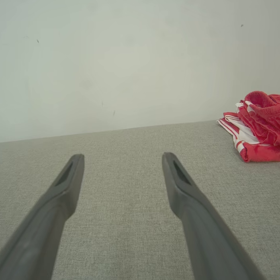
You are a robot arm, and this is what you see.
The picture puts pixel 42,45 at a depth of 59.0 cm.
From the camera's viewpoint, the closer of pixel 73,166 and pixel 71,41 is pixel 73,166.
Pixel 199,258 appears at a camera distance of 6.5 cm.
